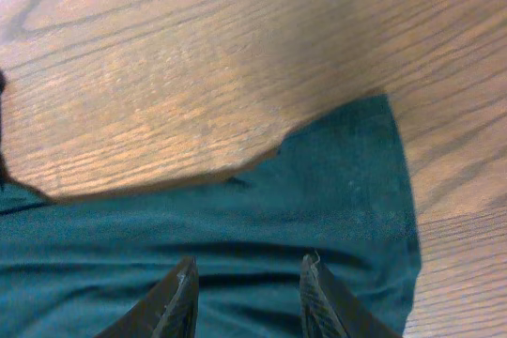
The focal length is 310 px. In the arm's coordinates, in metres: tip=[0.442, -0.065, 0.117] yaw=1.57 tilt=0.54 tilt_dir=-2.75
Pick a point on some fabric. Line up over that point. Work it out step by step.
Fabric: pixel (58, 264)
Where the gripper would land: (288, 230)
Offset right in the image ~ -0.193 m
Offset up in the image ~ -0.036 m
Image right, in the arm's axes = (cos(yaw), sin(yaw)) = (cos(1.57), sin(1.57)) = (0.001, 1.000)
Image up, in the arm's axes = (-sin(yaw), cos(yaw)) = (-1.000, 0.001)
Move = offset right * image right + offset up * image up = -0.193 * (0.001, 1.000) + (-0.036) * (-1.000, 0.001) = (0.036, -0.193) m
Goal = tip + move = (0.442, -0.065) + (0.036, -0.193) = (0.478, -0.258) m
Distance to move = sqrt(0.036**2 + (-0.193)**2) = 0.196 m
Lined up before the move (within 0.02 m)? 0.196 >= 0.02, so no
